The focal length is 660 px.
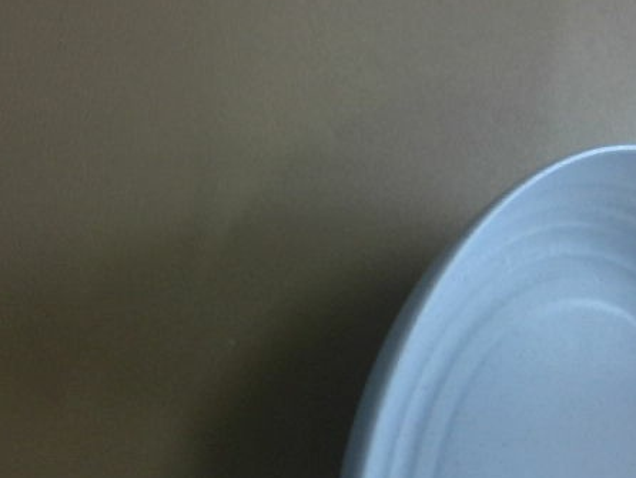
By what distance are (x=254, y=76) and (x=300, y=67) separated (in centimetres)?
1.6

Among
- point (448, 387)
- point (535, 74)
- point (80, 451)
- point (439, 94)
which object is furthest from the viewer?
point (535, 74)

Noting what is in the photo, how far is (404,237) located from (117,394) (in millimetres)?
103

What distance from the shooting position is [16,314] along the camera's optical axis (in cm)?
16.7

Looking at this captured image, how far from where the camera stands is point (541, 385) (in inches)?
8.45

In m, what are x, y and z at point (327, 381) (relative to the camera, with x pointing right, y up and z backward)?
(0.003, -0.044, -0.206)

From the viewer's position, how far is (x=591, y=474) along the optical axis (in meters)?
0.22

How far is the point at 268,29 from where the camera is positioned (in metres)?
0.20

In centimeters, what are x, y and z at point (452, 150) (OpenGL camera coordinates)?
(4.7, 3.1, -23.3)

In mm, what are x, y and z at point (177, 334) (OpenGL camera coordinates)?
(-39, -27, -185)

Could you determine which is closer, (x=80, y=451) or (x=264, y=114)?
(x=80, y=451)

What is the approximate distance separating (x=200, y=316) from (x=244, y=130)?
57 mm

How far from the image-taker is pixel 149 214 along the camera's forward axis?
184 mm

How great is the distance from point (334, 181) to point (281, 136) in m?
0.02

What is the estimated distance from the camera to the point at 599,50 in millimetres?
269

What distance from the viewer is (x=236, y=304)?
0.19m

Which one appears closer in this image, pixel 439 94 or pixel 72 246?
pixel 72 246

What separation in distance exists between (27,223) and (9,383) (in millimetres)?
41

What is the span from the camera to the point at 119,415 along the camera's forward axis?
17.6 centimetres

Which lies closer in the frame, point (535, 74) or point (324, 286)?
point (324, 286)

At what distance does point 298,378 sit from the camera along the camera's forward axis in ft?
0.66

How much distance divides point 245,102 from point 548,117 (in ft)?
0.40

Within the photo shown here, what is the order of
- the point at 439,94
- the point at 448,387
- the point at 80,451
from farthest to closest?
the point at 439,94 > the point at 448,387 > the point at 80,451
